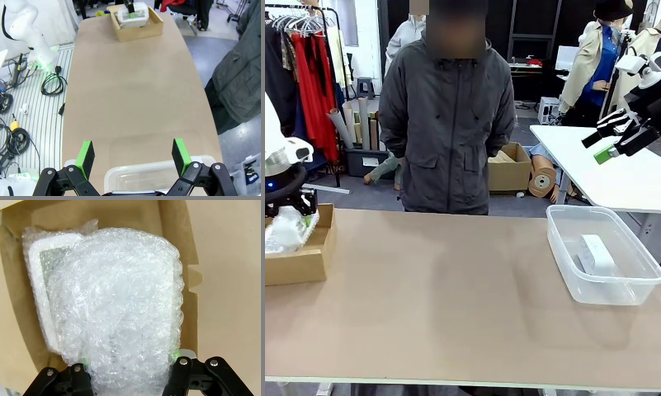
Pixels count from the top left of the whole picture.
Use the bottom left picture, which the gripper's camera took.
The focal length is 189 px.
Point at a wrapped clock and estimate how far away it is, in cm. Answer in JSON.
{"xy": [124, 316], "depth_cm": 11.0}
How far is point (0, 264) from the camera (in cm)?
16.2
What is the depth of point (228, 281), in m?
0.267
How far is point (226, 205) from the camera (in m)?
0.242
